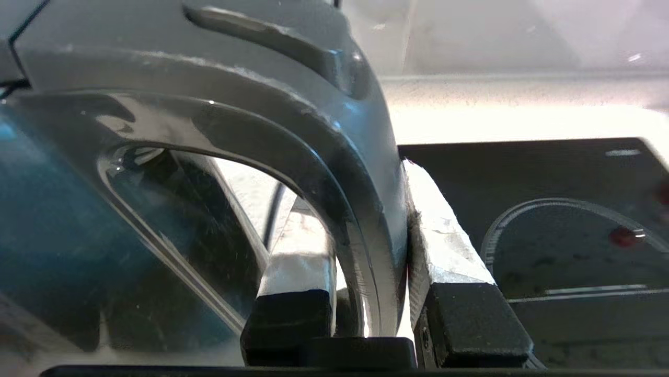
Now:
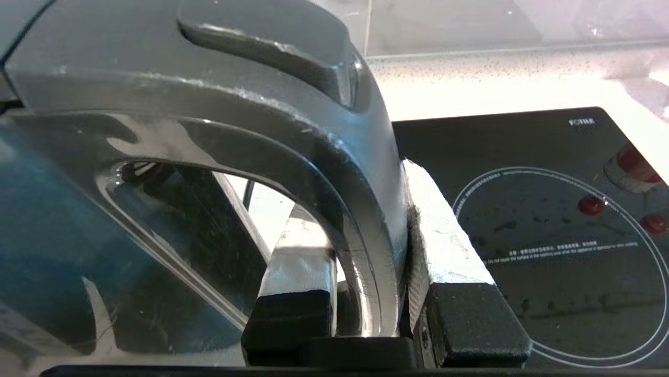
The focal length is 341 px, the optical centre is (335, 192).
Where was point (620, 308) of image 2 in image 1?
out of view
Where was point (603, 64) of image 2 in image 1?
[647, 92]
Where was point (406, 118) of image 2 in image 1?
[439, 141]
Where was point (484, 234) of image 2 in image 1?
[521, 270]
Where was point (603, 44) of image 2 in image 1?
[646, 72]
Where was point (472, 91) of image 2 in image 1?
[507, 115]
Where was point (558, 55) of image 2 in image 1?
[600, 82]
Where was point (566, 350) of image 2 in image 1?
out of view
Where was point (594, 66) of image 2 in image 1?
[637, 95]
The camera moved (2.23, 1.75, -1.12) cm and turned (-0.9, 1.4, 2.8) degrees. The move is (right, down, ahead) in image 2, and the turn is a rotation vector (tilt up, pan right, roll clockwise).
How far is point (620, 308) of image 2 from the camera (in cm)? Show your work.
Match in image 1: out of view, so can't triangulate
Depth ≈ 28.5 cm
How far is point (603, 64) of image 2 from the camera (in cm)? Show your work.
Match in image 1: (647, 92)
Lens distortion: small
Without the rotation = (647, 92) rotated by (0.9, -1.4, -2.8) degrees = (628, 74)
Parallax in x = 628 - 603 = 25 px
Pixels from centre = 628 - 335 = 293 px
Depth = (focal length × move right - pixels from centre × move ahead) / parallax = (341 × 2.23 - 293 × (-1.12)) / 25 = (760.43 - (-328.16)) / 25 = 1088.59 / 25 = 43.5 cm
